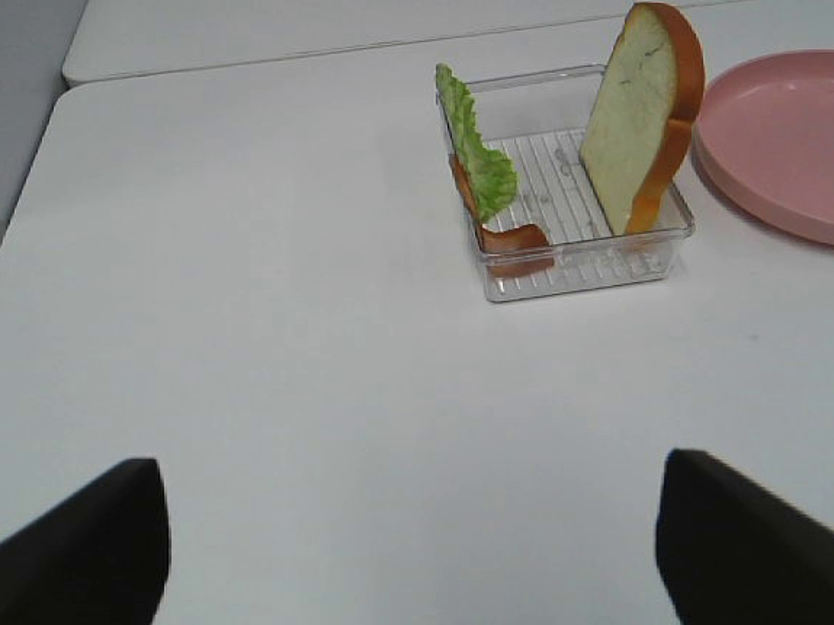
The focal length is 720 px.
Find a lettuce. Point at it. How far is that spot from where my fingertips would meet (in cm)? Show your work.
Where the fingertips would meet: pixel (409, 504), depth ≈ 12.1 cm
Lettuce: pixel (491, 172), depth ≈ 46.5 cm
Forward = object depth - fingertip depth = 46.5 - 12.1 = 34.4 cm
Right of the fingertips ≈ 5.3 cm
Down from the fingertips ≈ -12.5 cm
Distance = √(forward² + right² + down²) = √(34.4² + 5.3² + (-12.5)²) = 37.0 cm
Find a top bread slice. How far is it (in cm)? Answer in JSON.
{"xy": [637, 140], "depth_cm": 45.6}
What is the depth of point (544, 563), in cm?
35.6
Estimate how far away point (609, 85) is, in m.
0.494
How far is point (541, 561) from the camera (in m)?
0.357
